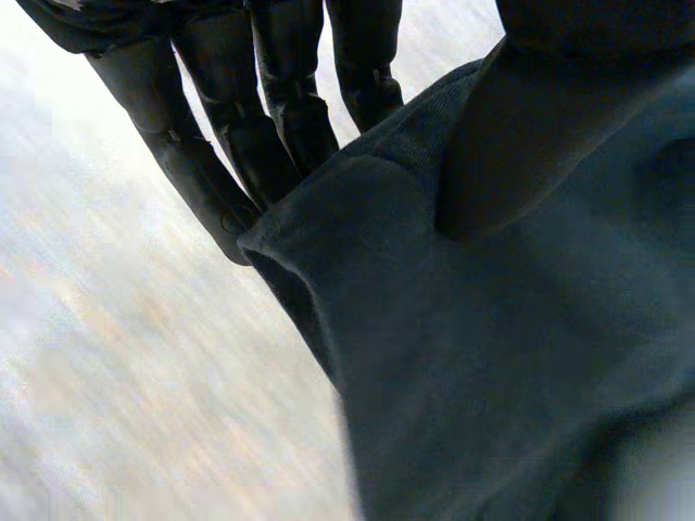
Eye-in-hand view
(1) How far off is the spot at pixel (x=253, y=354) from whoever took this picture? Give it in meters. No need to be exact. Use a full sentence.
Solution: Looking through the camera, the spot at pixel (x=253, y=354) is about 0.61 meters away.
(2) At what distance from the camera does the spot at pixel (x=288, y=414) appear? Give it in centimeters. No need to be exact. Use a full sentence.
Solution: The distance between the lens and the spot at pixel (x=288, y=414) is 62 centimeters.
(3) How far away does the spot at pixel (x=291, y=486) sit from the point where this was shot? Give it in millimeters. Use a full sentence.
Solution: Seen from the camera, the spot at pixel (x=291, y=486) lies at a depth of 609 millimeters.
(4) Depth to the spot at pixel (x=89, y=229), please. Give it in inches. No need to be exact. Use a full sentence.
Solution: The spot at pixel (x=89, y=229) lies at roughly 22 inches from the camera.
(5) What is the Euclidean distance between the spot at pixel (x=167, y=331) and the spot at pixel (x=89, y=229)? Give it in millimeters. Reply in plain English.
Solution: Straight-line distance, the spot at pixel (x=167, y=331) to the spot at pixel (x=89, y=229): 166 millimeters.
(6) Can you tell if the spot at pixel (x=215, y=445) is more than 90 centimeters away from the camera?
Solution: No.
